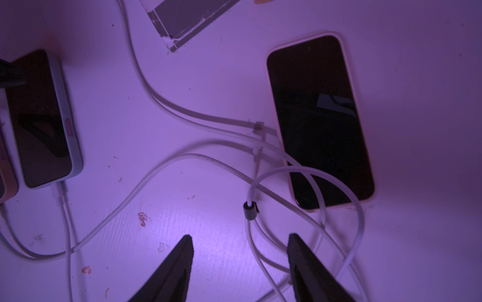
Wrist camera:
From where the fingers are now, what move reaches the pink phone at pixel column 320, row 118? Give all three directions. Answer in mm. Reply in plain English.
Estimate: 77 mm to the right, 40 mm up and 93 mm forward.
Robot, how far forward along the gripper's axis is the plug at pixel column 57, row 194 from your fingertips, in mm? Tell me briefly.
Approximately 90 mm.
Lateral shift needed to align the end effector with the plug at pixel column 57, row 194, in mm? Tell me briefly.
Should be 212 mm to the left.
